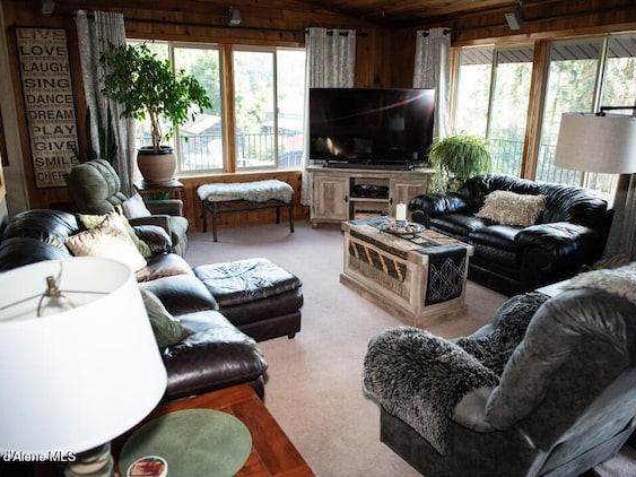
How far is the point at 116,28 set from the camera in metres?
5.02

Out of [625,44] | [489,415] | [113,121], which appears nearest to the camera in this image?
[489,415]

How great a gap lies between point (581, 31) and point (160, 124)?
4409mm

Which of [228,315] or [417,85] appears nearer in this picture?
[228,315]

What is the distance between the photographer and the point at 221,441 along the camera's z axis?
59.6 inches

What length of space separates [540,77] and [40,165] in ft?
16.9

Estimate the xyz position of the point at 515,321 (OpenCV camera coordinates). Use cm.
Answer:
(95, 40, 235)

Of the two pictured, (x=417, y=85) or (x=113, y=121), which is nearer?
(x=113, y=121)

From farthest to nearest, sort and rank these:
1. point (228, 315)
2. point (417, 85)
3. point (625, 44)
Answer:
point (417, 85) > point (625, 44) > point (228, 315)

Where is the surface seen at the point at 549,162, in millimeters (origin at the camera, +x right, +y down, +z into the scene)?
(2340, -770, 4954)

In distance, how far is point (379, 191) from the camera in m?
5.98

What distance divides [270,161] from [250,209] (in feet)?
3.36

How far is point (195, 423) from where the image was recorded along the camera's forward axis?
62.6 inches

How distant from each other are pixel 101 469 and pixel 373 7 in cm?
577

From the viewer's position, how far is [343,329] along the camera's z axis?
349 centimetres

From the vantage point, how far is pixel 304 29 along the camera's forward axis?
6049 millimetres

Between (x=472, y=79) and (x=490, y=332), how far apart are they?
13.8ft

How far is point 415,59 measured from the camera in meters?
6.19

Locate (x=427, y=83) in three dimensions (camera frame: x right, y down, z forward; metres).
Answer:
(1.35, -1.91, 6.03)

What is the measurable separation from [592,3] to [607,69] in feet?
1.89

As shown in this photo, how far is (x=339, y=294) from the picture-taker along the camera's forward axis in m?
4.09

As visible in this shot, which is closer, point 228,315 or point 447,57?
point 228,315

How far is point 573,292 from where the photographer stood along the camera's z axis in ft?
4.46
